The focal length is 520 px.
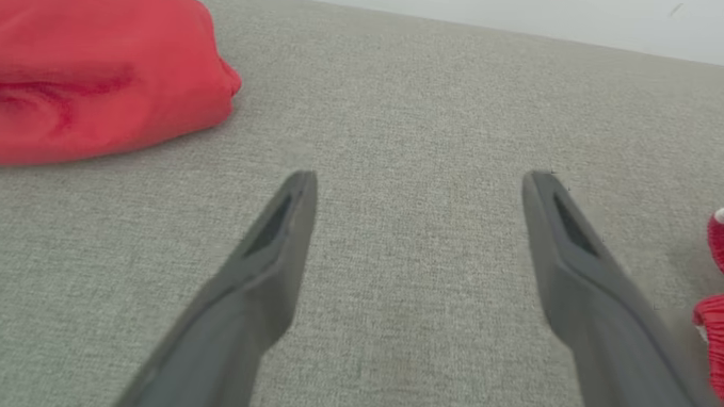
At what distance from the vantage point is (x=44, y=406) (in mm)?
178

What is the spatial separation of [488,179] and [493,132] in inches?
1.60

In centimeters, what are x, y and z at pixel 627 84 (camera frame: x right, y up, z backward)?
(18.7, 8.3, -34.6)

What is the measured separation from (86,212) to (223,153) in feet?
0.199

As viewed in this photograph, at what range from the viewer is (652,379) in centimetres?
6.2

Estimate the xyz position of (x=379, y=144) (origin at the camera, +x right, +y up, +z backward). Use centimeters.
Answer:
(0.9, 3.0, -26.8)

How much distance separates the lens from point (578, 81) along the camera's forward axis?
0.342 meters

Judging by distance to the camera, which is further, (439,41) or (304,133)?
(439,41)

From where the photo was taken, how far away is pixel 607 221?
0.241 metres

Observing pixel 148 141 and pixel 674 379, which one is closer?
pixel 674 379

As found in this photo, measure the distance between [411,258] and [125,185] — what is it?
0.417ft

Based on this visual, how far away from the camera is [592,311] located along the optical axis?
0.242 ft

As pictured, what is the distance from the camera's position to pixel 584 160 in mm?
271

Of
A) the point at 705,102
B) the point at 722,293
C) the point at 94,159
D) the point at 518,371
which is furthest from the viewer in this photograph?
the point at 705,102

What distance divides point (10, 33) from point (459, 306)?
0.699ft

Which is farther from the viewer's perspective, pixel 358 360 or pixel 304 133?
pixel 304 133

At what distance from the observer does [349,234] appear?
0.225 metres

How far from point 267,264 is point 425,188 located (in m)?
0.168

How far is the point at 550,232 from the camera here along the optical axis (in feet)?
0.284

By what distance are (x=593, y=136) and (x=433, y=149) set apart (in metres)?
0.099

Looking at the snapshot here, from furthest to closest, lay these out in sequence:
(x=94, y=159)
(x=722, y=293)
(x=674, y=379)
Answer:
(x=94, y=159), (x=722, y=293), (x=674, y=379)

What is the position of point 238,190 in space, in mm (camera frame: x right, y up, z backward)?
(-54, 6, -239)

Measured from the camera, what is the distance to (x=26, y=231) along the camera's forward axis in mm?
219
